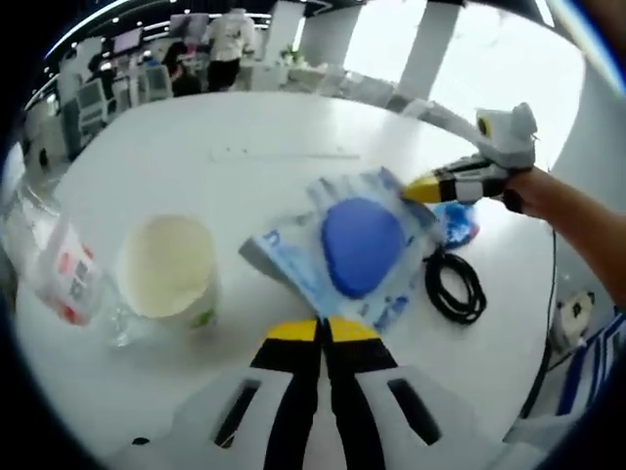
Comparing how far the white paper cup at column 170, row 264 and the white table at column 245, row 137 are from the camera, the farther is the white table.
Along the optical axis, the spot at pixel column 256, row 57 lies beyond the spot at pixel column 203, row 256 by 354 cm.
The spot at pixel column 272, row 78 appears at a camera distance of 223 cm.
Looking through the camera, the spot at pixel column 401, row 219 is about 22 cm away.
